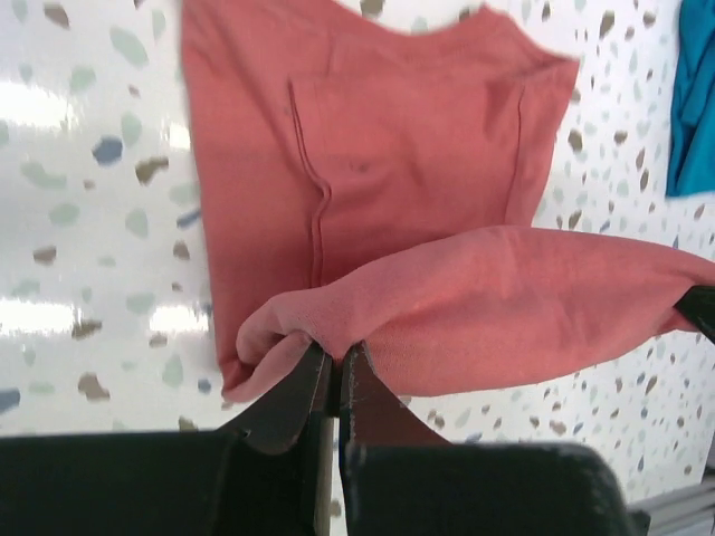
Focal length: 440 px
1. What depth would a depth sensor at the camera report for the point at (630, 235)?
roughly 44 cm
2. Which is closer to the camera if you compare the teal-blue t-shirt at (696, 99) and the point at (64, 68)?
the point at (64, 68)
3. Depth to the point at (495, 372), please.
roughly 18 cm
